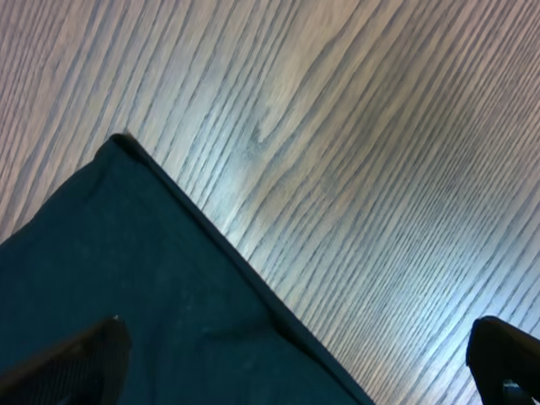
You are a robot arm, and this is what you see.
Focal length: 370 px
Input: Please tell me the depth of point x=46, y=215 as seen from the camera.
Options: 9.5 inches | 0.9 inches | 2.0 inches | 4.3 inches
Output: 9.5 inches
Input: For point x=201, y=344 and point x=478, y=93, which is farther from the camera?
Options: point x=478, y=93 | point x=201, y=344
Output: point x=201, y=344
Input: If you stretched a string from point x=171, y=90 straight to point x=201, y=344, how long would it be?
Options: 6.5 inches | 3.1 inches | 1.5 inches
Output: 6.5 inches
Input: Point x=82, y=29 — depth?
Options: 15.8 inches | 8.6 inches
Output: 8.6 inches
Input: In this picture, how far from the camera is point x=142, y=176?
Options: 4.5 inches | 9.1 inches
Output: 9.1 inches
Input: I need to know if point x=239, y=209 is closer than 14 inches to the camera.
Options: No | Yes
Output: Yes
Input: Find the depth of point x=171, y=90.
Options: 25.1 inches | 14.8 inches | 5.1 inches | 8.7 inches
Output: 8.7 inches
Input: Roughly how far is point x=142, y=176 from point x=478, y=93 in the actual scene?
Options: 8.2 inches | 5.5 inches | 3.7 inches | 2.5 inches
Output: 8.2 inches
